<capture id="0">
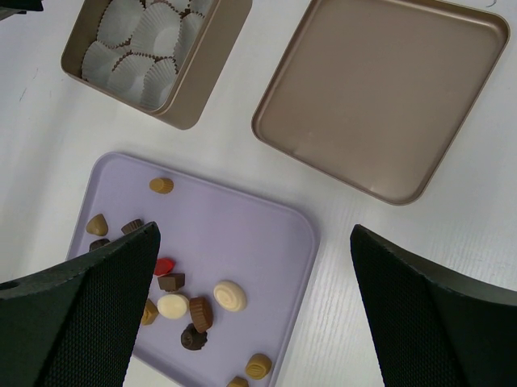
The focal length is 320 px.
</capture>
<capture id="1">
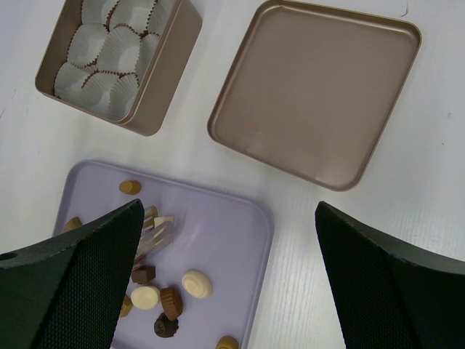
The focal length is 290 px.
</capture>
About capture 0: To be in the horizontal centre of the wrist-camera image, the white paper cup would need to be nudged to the right.
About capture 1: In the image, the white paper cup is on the left.
